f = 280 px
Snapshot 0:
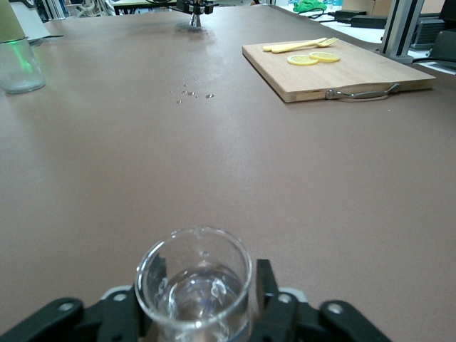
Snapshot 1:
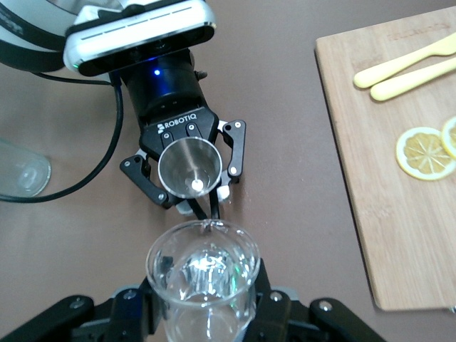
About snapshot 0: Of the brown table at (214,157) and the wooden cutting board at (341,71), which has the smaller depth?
The brown table, by the look of it.
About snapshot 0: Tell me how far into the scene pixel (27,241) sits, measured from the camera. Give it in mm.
Pixel (27,241) sits about 205 millimeters away.
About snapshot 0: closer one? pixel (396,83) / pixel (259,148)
Pretty sure it's pixel (259,148).
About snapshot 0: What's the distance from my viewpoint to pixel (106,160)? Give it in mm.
I'd say 295 millimeters.
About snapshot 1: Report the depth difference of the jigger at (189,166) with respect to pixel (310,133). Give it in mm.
My estimate is -115 millimeters.
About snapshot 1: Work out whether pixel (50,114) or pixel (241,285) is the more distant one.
Pixel (50,114).
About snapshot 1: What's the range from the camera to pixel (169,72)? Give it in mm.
Estimated at 261 millimeters.
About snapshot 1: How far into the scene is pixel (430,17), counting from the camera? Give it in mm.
Depth: 336 millimeters.
